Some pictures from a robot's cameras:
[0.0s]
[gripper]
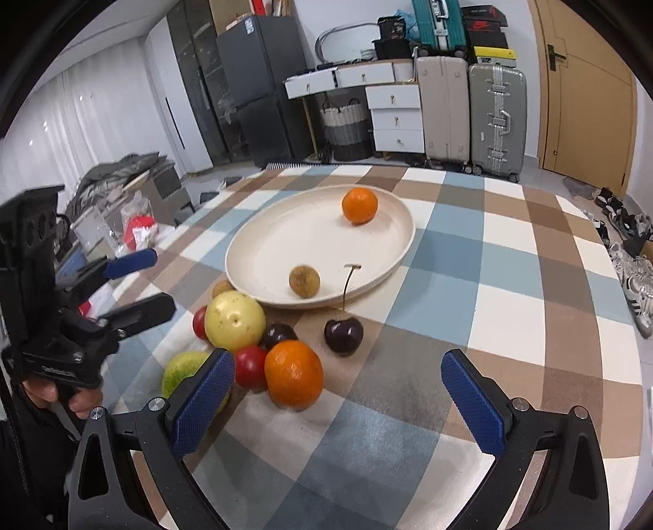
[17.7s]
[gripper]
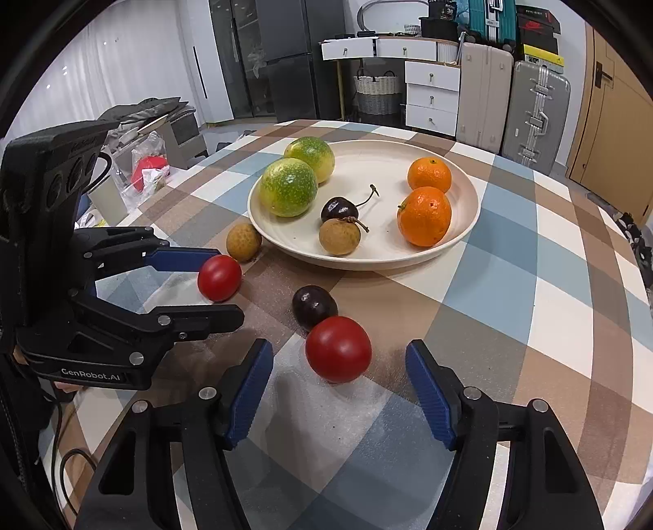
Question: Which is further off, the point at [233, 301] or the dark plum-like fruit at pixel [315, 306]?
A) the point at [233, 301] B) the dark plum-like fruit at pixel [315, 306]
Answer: A) the point at [233, 301]

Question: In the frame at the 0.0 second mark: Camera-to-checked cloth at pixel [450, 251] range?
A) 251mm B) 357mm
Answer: A) 251mm

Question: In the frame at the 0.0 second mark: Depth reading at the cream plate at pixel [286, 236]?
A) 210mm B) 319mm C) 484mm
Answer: B) 319mm

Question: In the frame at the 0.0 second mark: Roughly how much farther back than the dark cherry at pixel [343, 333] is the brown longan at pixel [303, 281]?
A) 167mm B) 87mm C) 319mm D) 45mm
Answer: D) 45mm

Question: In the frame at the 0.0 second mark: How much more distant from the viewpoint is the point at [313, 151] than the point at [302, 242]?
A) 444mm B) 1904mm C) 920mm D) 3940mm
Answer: B) 1904mm

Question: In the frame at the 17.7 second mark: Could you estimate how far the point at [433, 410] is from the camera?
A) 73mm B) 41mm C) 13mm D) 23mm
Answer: A) 73mm

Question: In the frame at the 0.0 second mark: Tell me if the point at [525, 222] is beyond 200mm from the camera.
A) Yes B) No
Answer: A) Yes

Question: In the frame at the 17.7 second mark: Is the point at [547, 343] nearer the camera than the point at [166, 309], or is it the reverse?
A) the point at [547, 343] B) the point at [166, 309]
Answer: B) the point at [166, 309]

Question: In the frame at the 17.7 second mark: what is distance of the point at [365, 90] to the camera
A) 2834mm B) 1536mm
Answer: B) 1536mm

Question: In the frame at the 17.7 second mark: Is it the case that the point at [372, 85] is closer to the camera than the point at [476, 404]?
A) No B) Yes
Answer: A) No

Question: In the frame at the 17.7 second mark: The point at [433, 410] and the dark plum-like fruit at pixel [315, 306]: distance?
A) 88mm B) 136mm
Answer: A) 88mm

